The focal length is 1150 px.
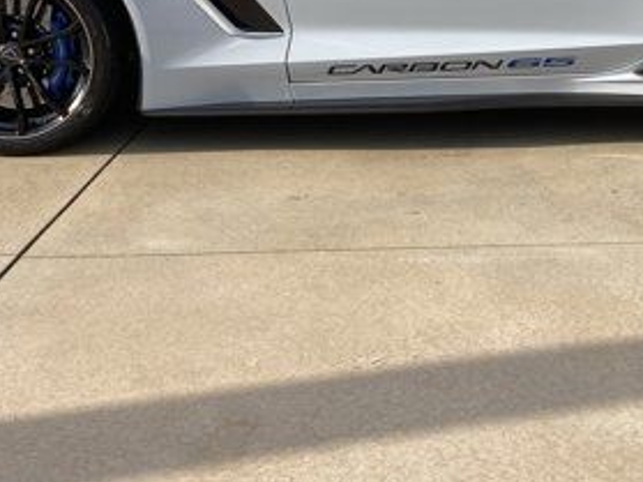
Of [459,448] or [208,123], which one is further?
[208,123]

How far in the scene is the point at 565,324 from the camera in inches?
117

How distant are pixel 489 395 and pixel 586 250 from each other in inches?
38.7

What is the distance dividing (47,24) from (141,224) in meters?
1.08

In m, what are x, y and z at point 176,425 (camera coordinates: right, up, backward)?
(-0.31, -0.39, -2.57)

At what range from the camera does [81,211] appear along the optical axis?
155 inches

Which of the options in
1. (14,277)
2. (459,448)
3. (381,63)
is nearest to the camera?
(459,448)

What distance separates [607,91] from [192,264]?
1.85 m

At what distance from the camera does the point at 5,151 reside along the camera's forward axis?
4503 mm

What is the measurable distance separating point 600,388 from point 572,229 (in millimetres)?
1082

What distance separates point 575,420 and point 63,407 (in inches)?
44.4

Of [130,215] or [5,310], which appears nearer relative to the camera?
[5,310]

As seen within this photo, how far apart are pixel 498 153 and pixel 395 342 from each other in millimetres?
1797

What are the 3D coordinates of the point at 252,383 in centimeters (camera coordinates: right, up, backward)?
(-15, -33, -273)

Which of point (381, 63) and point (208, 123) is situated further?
point (208, 123)

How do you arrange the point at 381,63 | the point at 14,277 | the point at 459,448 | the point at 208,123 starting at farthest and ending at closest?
the point at 208,123
the point at 381,63
the point at 14,277
the point at 459,448

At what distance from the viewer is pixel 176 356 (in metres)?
2.88

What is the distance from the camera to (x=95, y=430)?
8.44ft

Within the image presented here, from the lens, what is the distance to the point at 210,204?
13.0ft

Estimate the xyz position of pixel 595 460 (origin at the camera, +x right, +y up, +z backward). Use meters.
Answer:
(0.56, -0.45, -2.36)

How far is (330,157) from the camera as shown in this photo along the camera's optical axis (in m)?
4.49

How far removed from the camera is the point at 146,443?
2.51 m

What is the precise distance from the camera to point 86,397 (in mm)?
2704
